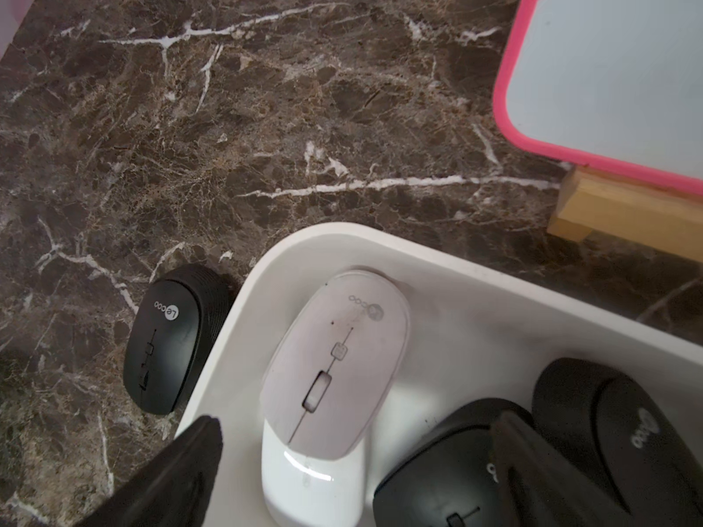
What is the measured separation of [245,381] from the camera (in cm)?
16.1

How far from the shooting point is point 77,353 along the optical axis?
0.24 metres

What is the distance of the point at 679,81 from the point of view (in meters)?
0.11

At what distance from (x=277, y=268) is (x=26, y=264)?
11.82 inches

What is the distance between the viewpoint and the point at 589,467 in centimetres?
11.5

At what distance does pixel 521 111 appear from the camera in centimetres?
13.7

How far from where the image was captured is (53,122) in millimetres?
321

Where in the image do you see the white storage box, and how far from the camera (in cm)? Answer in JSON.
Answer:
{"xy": [344, 236], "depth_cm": 14.4}

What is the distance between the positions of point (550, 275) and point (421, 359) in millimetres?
91

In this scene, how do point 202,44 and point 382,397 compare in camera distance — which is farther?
point 202,44

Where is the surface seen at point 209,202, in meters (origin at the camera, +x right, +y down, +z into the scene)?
(-0.119, -0.048, 0.248)

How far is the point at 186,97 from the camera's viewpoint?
283 mm

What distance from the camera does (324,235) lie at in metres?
0.15

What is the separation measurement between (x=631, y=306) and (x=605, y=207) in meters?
0.07

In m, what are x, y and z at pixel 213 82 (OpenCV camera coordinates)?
(-0.131, -0.159, 0.280)

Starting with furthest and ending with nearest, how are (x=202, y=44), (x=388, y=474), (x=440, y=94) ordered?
1. (x=202, y=44)
2. (x=440, y=94)
3. (x=388, y=474)

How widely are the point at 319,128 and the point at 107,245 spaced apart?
0.21 meters

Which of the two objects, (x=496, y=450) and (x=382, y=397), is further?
(x=382, y=397)
